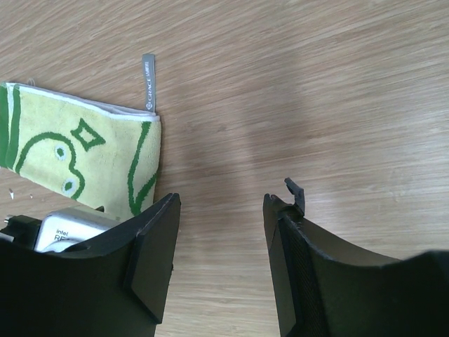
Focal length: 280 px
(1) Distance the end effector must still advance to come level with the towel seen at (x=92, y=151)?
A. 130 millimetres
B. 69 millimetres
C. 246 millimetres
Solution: A
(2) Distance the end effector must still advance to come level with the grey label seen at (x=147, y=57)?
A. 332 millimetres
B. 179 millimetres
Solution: B
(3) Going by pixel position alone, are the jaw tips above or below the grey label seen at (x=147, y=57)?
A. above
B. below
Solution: B
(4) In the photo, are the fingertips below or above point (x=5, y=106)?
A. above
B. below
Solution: B
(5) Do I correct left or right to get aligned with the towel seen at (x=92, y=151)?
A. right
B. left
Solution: B
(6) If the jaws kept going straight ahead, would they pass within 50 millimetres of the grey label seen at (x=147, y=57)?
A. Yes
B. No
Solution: B
